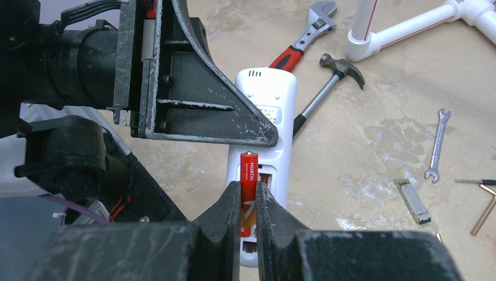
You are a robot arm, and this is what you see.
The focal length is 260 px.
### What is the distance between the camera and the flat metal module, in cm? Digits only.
30.6

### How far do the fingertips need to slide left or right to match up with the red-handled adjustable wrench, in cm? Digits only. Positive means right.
9.2

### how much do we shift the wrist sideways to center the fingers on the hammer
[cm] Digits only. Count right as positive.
10.1

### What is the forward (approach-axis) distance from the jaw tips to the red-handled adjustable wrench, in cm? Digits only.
34.7

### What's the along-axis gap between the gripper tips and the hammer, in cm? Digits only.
22.9

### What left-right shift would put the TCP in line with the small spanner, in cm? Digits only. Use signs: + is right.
24.6

